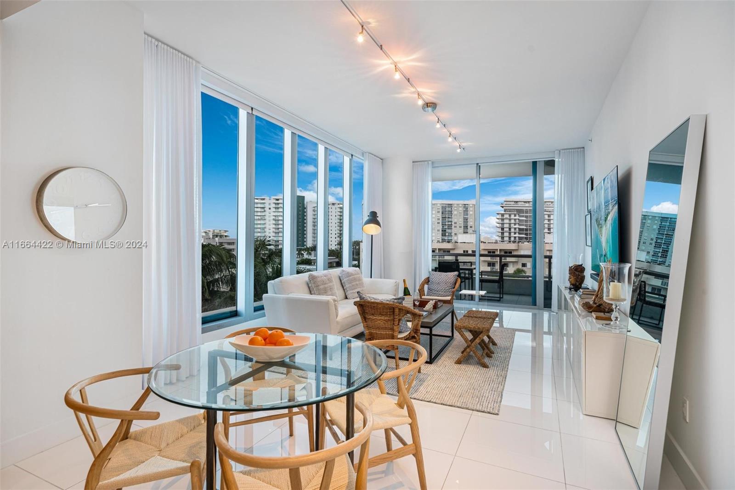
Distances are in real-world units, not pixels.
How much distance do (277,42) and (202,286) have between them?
2.63 metres

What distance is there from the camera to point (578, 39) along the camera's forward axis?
317 centimetres

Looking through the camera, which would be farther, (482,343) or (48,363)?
(482,343)

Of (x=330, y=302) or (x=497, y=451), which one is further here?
(x=330, y=302)

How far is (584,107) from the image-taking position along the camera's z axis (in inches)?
186

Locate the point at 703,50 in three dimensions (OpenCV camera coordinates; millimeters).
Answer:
(1675, -969, 1946)

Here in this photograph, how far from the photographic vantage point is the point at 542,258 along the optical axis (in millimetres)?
7320

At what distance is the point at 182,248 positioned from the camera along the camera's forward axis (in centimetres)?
347

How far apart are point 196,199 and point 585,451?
3616 mm

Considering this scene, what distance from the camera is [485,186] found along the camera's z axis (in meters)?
7.75

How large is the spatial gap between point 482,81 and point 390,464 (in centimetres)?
358

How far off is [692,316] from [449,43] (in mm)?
2594

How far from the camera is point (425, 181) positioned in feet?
25.8

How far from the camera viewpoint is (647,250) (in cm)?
242

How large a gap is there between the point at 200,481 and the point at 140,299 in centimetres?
193

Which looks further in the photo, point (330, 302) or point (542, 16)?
point (330, 302)

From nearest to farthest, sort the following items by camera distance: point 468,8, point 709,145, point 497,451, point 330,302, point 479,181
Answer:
point 709,145 < point 497,451 < point 468,8 < point 330,302 < point 479,181

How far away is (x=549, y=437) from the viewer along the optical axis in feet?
8.26

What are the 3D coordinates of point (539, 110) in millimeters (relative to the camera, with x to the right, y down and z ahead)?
(2131, -1675, 4855)

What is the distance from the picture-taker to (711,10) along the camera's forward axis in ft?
6.20

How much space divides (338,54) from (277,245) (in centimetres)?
271

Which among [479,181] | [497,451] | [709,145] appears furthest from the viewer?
[479,181]

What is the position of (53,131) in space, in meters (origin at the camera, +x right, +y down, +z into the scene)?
(-1.96, -0.71, 2.44)
